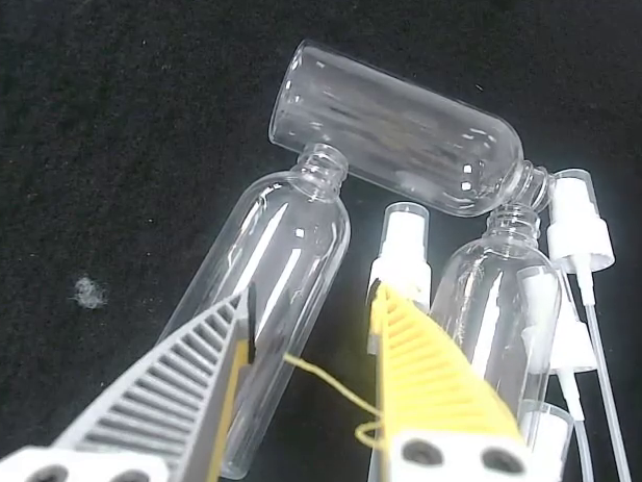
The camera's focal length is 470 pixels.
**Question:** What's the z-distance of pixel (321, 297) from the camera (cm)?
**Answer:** 16.4

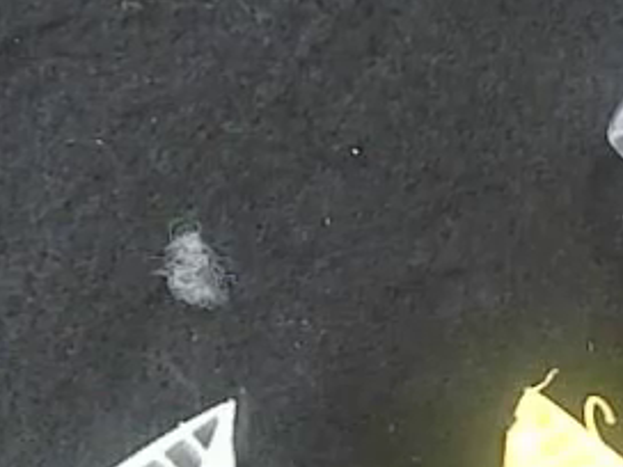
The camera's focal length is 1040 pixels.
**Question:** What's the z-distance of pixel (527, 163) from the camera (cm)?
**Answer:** 18.1

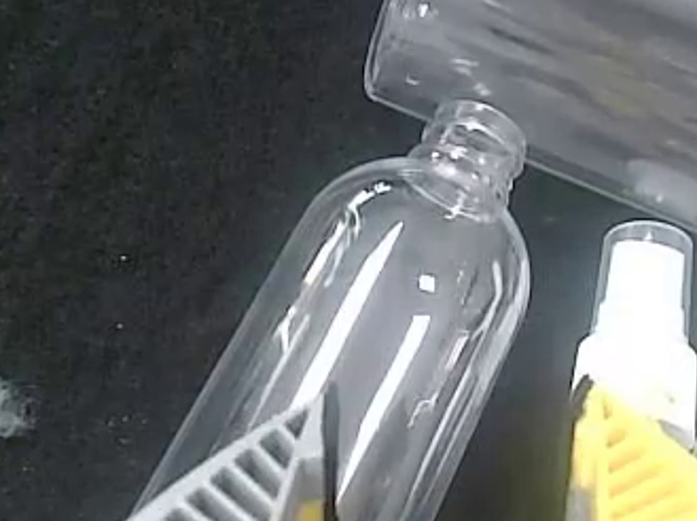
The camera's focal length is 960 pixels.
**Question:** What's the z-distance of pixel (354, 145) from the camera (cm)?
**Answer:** 20.0

